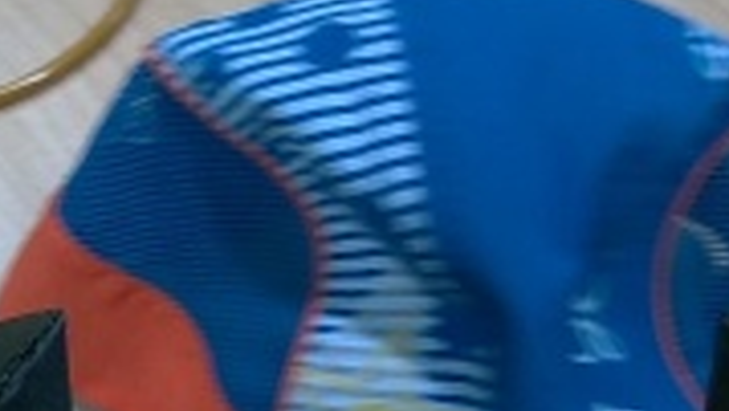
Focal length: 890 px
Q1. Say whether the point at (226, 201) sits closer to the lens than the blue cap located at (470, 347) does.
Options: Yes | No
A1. No

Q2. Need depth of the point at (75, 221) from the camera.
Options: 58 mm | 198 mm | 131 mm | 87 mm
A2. 198 mm

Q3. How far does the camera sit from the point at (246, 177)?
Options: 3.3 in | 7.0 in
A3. 7.0 in

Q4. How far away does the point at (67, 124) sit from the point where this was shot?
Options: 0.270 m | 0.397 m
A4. 0.270 m

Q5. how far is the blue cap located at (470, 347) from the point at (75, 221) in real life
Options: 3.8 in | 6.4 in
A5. 3.8 in

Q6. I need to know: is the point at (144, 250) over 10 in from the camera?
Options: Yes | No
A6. No

